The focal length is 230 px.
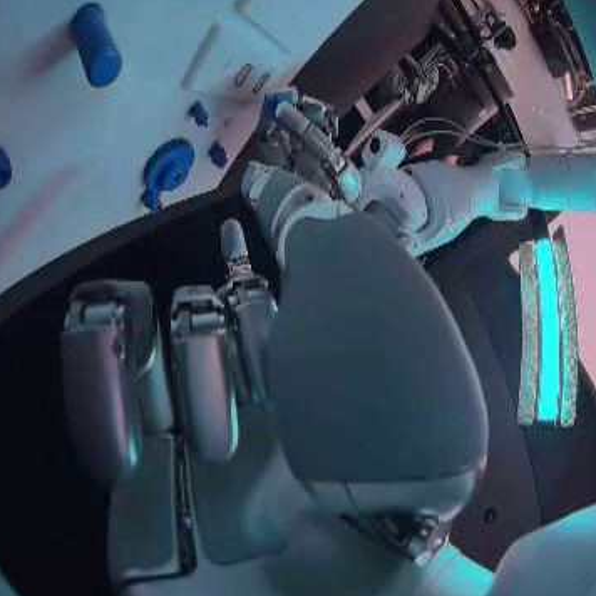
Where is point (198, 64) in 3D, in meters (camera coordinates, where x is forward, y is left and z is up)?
(0.125, 0.079, 0.142)

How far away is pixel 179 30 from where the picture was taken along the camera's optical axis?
9.2 cm

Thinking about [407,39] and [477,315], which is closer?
[407,39]

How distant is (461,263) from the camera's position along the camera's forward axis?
2314 millimetres

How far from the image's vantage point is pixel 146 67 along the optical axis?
0.321 ft

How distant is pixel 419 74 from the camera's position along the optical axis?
843mm

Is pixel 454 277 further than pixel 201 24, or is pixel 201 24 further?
pixel 454 277

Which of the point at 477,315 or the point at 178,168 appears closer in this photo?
the point at 178,168

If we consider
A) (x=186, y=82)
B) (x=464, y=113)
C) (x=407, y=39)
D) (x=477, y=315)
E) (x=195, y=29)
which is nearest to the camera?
(x=195, y=29)

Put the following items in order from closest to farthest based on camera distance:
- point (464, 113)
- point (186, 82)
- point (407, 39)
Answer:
1. point (186, 82)
2. point (407, 39)
3. point (464, 113)

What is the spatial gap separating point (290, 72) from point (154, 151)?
18.1cm

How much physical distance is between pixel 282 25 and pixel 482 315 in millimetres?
2401

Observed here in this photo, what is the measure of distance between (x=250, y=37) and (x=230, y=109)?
0.287ft

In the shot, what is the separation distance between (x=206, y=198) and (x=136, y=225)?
6.32 inches

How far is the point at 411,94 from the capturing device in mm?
1095

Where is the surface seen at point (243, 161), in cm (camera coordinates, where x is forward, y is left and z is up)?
(37.4, 10.1, 19.9)

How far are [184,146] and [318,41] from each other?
19.2 cm

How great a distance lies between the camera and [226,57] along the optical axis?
0.448 feet

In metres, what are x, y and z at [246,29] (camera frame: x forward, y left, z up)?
(0.126, 0.042, 0.173)

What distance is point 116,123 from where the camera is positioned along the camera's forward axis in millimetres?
114

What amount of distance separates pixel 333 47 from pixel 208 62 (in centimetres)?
21.6

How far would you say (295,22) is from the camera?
150mm

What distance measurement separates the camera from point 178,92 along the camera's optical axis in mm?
140
